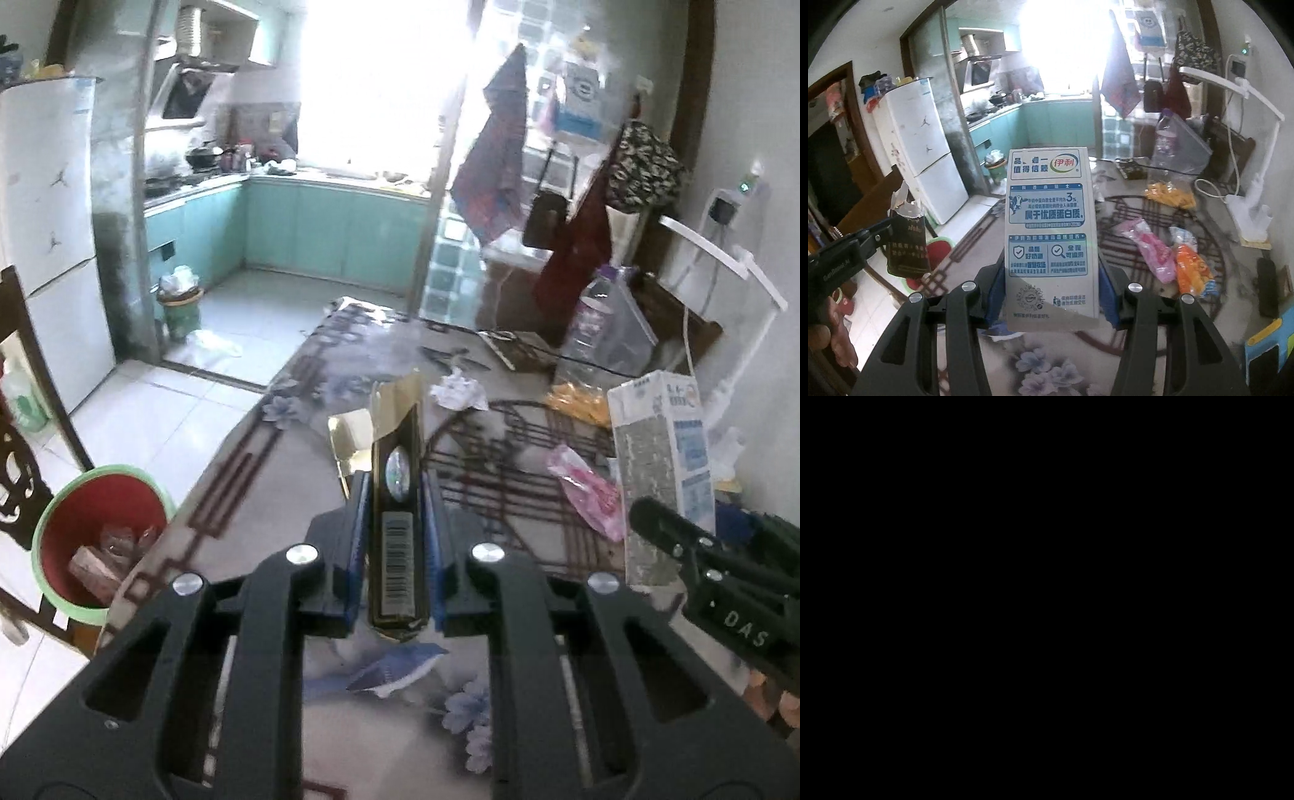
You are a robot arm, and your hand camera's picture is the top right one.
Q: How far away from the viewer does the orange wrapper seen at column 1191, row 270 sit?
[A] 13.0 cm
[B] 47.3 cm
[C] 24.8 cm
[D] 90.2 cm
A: [C] 24.8 cm
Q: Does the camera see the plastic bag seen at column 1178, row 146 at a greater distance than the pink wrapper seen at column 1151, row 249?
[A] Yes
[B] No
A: [A] Yes
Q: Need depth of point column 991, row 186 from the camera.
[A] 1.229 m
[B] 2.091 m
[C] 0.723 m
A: [B] 2.091 m
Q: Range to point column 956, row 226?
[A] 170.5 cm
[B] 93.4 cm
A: [A] 170.5 cm
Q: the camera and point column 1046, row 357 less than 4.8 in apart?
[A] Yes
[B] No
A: [B] No
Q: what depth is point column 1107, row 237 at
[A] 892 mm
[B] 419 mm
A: [B] 419 mm
